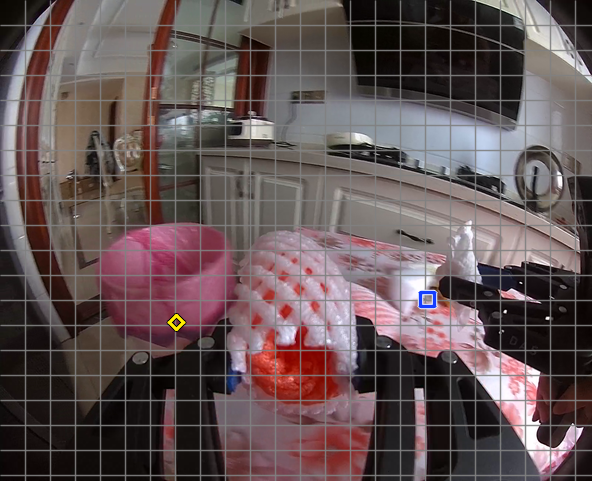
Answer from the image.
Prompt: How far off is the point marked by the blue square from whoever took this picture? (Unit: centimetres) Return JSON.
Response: {"answer_cm": 37.1}

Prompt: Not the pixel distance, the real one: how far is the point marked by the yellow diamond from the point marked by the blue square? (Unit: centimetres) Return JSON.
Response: {"answer_cm": 42.3}

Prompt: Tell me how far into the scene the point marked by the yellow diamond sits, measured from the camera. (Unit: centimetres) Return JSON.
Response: {"answer_cm": 26.8}

